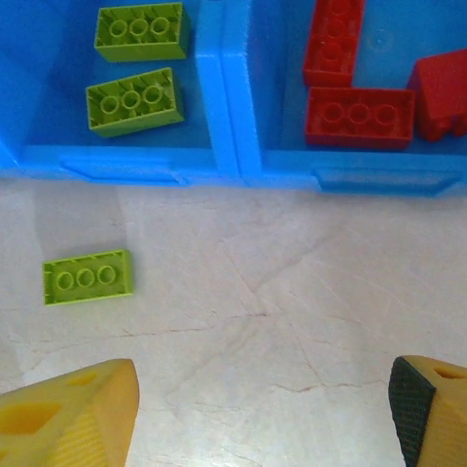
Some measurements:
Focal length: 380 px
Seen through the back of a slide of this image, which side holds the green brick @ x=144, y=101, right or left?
Right.
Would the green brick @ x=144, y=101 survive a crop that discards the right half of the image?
Yes.
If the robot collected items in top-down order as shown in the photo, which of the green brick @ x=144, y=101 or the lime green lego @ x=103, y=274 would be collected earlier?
The green brick.
